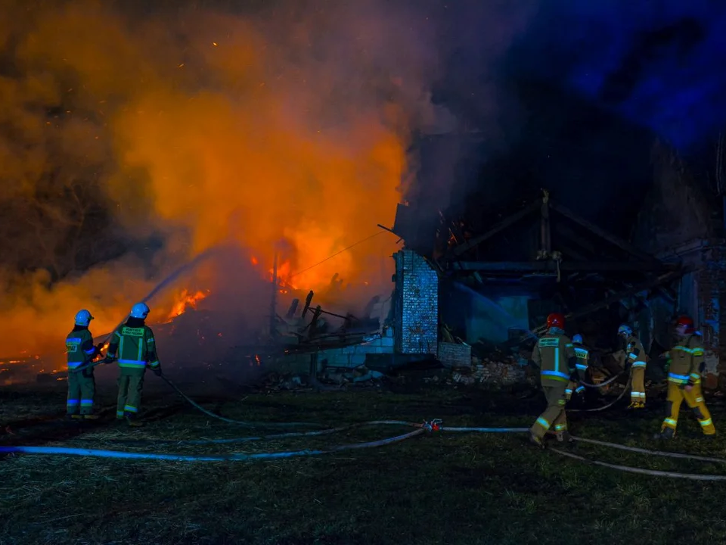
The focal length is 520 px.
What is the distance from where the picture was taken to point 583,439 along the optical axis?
6563 mm

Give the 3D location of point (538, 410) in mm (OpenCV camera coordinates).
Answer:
(3076, 2414, 9181)

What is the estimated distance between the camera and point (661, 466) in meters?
5.53

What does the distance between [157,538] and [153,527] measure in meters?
0.20

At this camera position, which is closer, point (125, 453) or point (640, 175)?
point (125, 453)

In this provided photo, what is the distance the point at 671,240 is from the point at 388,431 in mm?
10156

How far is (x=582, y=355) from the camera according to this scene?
22.6ft

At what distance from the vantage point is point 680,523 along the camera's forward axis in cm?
405

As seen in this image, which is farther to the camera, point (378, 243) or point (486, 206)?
point (378, 243)

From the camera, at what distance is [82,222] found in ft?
91.6

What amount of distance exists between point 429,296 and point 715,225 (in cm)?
667

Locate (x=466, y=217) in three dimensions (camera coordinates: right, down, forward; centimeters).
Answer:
(268, -143, 1363)

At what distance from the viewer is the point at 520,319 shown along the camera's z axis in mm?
15326

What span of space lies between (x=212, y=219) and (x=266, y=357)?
1047cm

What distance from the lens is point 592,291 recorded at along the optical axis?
15551mm

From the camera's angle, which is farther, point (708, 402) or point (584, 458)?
point (708, 402)

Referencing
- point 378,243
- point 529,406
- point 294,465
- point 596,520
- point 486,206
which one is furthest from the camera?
point 378,243

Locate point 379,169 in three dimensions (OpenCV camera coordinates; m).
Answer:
(0.61, -3.85, 19.56)

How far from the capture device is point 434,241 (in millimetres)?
13310

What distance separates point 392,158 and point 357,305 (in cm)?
542

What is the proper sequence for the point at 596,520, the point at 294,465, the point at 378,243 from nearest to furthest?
the point at 596,520
the point at 294,465
the point at 378,243

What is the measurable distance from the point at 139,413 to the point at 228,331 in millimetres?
8776

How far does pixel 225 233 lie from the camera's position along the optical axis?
21.5m
